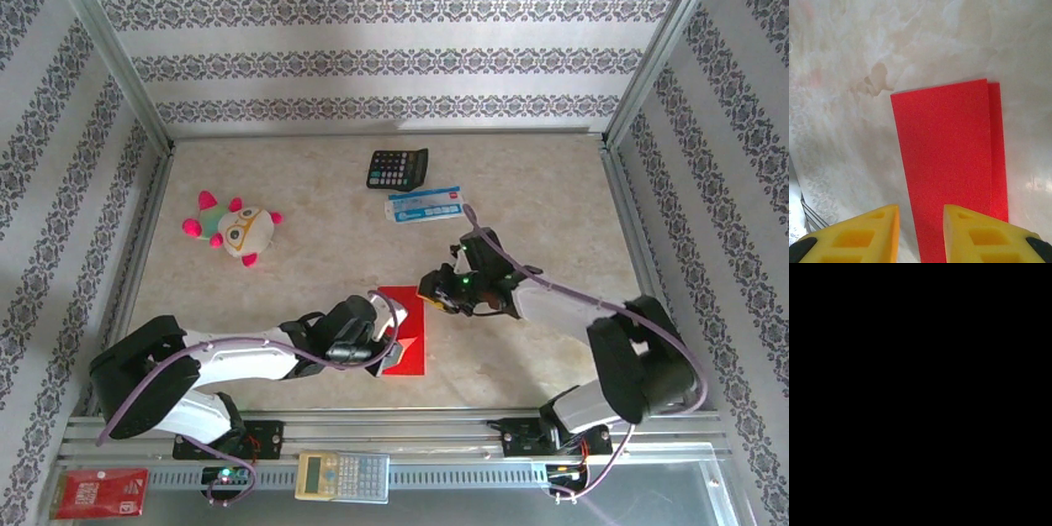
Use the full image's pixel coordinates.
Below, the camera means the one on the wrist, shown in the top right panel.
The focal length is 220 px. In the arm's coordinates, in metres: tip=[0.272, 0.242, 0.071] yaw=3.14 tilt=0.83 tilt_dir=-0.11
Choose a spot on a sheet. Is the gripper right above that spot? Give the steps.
Sheet: at (948, 159)
Going straight down, the gripper lands at: (993, 166)
Gap right in the image ≈ -0.035 m
Gap up in the image ≈ -0.007 m (measured in the arm's xy plane; from this camera angle, the point appears above the landing spot)
Image right, in the arm's axes = (cos(yaw), sin(yaw)) = (cos(3.14), sin(3.14)) = (-1.000, 0.002)
Image up, in the arm's axes = (-sin(yaw), cos(yaw)) = (-0.002, -1.000)
Move = gap right * image right + gap up * image up = -0.035 * (-1.000, 0.002) + (-0.007) * (-0.002, -1.000) = (0.035, 0.007) m
New position = tip + move = (0.272, 0.242) + (0.035, 0.007) = (0.307, 0.249) m
Distance to move = sqrt(0.035^2 + 0.007^2) = 0.036 m
Lined up (within 0.02 m)? 0.036 >= 0.02, so no
